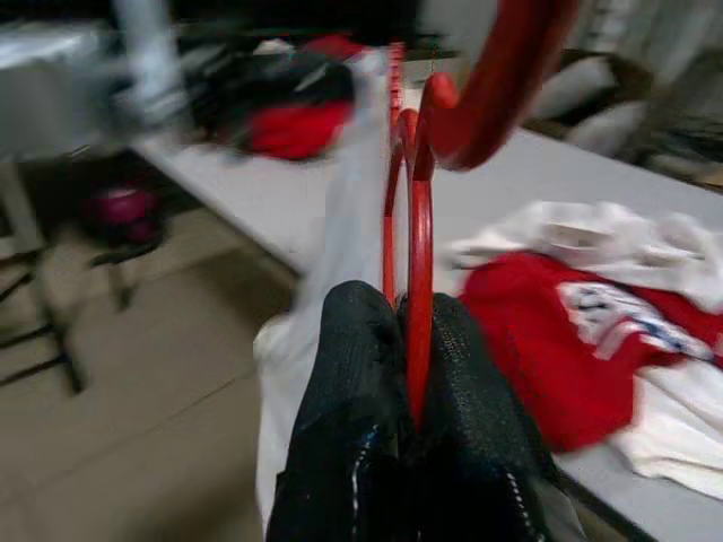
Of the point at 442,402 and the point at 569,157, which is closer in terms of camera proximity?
the point at 442,402

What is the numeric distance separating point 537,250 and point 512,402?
1.320 feet

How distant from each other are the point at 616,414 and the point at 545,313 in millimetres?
77

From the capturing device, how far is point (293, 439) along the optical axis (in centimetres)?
6.1

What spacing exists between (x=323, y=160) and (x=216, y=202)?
0.205m

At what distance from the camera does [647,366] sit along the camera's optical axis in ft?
1.091

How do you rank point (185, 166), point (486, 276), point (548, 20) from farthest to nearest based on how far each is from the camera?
point (185, 166) > point (486, 276) > point (548, 20)

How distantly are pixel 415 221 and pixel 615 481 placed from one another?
0.929ft

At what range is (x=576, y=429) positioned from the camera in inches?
10.60

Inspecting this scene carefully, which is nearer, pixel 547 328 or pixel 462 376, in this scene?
pixel 462 376

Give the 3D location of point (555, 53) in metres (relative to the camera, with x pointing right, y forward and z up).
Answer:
(0.022, 0.052, 0.025)

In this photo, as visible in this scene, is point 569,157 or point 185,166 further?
point 569,157

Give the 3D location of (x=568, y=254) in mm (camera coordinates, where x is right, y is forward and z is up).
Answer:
(190, 417, 14)

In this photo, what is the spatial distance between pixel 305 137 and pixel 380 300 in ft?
2.062

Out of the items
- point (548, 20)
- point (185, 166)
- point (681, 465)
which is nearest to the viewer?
point (548, 20)

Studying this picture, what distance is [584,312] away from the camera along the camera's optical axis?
1.157ft

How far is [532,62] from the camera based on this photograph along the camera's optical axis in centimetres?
5.2

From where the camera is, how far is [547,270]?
0.412 metres

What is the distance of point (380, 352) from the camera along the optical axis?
66 mm

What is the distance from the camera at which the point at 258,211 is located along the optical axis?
531 millimetres

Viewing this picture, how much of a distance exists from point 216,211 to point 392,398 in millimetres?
501

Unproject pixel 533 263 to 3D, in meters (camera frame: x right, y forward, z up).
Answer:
(0.146, 0.384, 0.005)

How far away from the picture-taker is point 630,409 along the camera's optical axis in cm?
28.7
